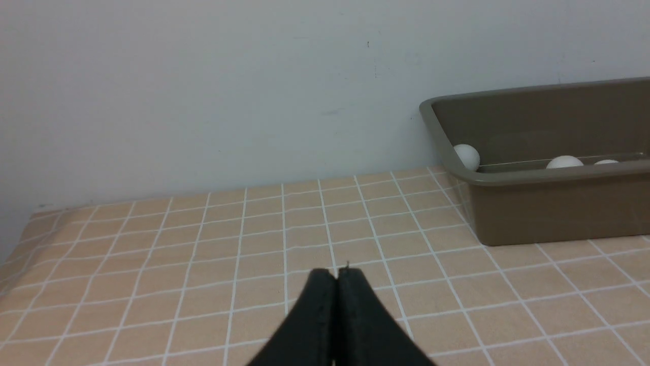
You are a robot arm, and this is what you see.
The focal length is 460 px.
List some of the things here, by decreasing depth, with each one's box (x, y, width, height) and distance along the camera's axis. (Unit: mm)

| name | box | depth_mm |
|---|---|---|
| white ball | [454, 144, 26, 27] | 531 |
| brown open box | [420, 78, 230, 168] | 493 |
| white ball | [546, 156, 37, 13] | 492 |

